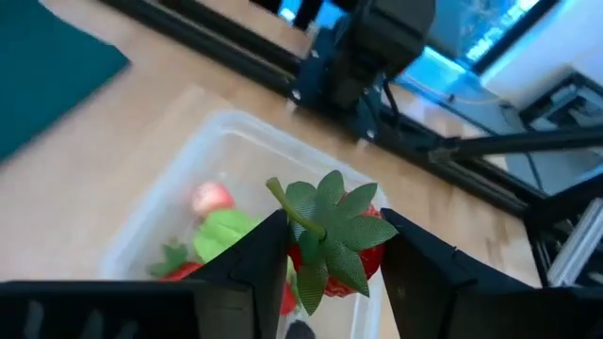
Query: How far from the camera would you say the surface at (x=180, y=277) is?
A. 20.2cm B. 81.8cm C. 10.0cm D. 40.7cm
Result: A.
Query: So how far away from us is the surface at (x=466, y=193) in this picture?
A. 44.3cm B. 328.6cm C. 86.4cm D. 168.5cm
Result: A.
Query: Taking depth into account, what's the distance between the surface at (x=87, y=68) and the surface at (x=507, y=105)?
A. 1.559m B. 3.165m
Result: B.
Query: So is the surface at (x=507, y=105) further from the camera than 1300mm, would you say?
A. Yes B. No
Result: A.
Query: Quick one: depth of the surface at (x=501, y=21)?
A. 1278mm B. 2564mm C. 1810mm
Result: B.
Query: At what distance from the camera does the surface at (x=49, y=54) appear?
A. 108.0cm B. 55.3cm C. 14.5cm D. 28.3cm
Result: D.
